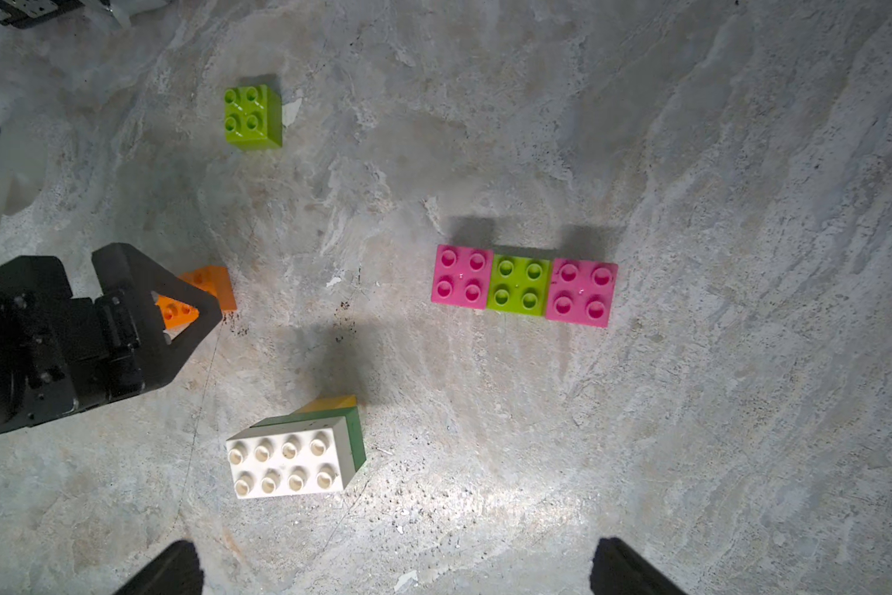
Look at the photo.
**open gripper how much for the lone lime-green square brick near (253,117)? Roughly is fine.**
4 cm, roughly.

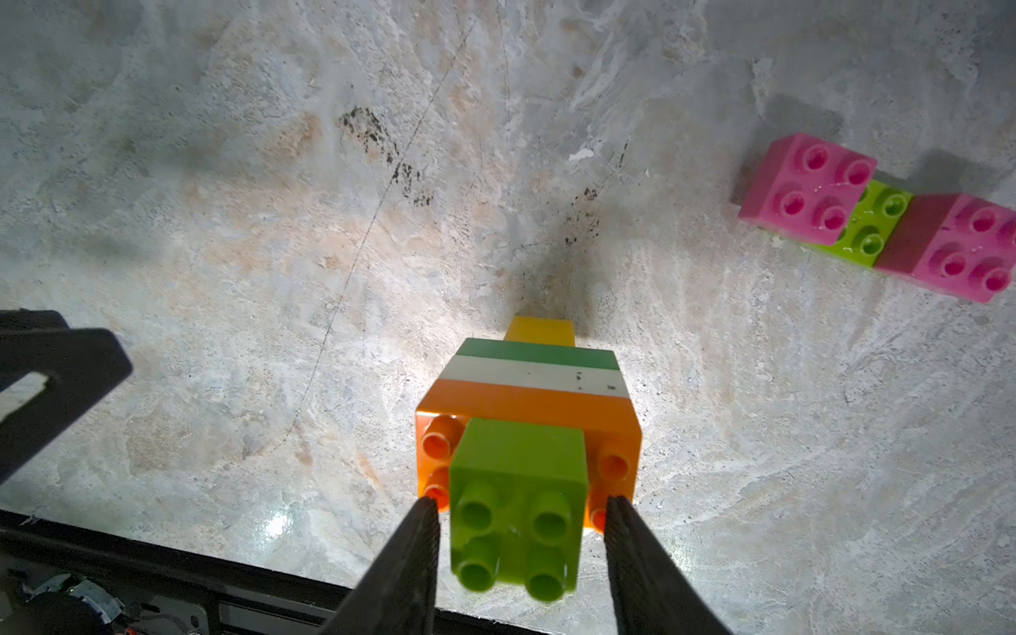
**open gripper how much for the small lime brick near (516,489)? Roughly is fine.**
3 cm, roughly.

